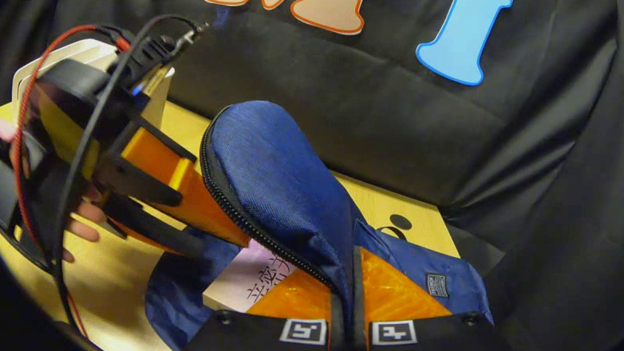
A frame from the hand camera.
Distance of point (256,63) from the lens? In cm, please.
Around 45.0 centimeters.
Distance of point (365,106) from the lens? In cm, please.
Around 45.1 centimeters.
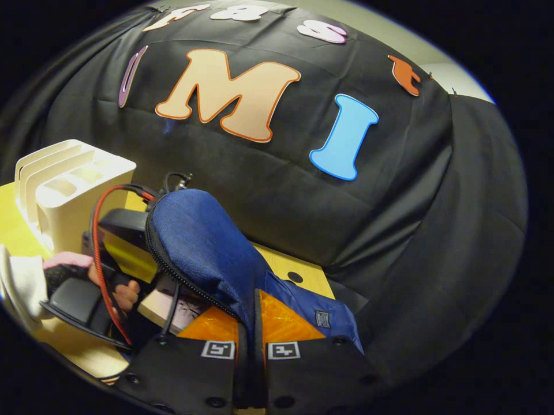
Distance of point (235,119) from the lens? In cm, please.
Around 40.6 centimeters.
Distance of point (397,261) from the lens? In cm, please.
Around 52.7 centimeters.
